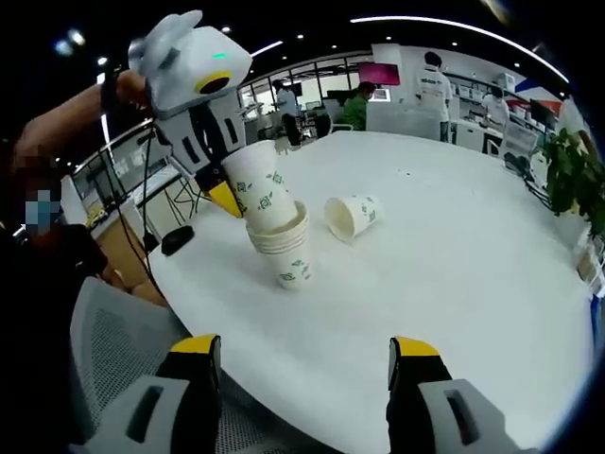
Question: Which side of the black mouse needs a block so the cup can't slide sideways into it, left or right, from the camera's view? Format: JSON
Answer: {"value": "right"}

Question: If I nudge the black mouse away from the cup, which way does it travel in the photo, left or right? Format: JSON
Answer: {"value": "left"}

